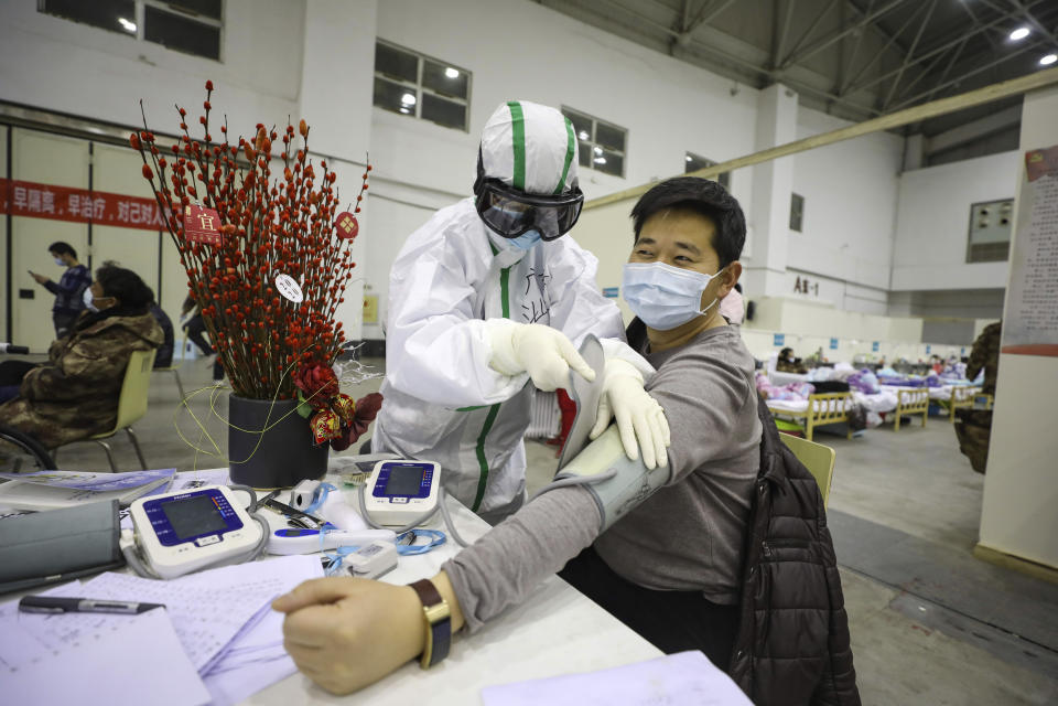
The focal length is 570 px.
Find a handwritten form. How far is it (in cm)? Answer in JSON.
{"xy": [212, 599], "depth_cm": 65.5}
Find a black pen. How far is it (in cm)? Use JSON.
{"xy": [82, 606], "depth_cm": 60.5}
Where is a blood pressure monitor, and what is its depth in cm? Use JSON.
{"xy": [192, 530], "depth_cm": 73.3}
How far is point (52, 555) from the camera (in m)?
0.671
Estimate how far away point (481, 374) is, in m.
0.845
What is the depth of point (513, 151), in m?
0.954
